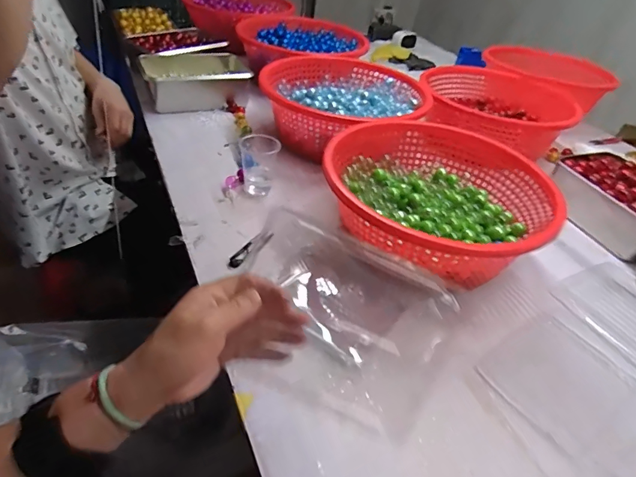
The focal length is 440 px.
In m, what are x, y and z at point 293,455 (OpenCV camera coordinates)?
(-0.026, 0.224, 0.453)

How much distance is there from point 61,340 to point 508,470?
0.768 metres

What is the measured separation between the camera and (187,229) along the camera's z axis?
2.282 feet

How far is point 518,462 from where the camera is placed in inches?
18.49

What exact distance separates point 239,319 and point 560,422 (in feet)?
1.325

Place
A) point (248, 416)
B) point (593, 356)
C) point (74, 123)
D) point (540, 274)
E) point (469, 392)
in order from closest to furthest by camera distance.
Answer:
point (248, 416) → point (469, 392) → point (593, 356) → point (540, 274) → point (74, 123)

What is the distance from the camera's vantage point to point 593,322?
0.646 metres

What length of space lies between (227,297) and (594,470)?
43.6cm

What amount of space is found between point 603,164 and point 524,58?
49.8 cm

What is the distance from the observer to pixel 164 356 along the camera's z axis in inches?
13.14

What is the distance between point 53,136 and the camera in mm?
850

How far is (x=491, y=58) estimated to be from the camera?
1.221 m

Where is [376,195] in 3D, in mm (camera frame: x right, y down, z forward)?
(98, -73, 733)

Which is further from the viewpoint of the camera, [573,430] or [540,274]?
[540,274]

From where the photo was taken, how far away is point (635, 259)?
74.9 centimetres

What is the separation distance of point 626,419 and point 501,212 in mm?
335

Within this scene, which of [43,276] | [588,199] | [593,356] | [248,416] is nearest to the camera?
[248,416]

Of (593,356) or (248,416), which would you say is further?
(593,356)

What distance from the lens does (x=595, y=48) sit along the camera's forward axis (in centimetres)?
202.7

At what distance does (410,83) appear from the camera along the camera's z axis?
0.997 meters

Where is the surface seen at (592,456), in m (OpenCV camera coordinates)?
(0.302, 0.240, 0.482)

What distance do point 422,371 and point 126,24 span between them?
123.4 centimetres
